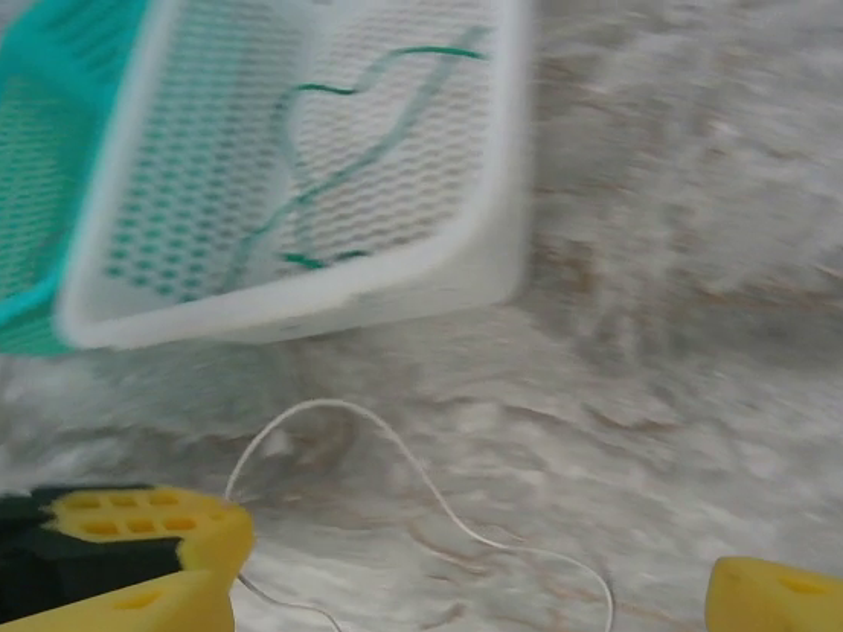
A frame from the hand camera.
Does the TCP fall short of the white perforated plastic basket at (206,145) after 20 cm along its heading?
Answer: Yes.
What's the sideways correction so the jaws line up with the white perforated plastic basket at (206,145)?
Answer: 16.6 cm to the left, approximately.
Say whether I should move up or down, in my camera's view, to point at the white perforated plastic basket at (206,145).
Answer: I'd say up.
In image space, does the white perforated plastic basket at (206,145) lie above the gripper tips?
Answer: Yes.
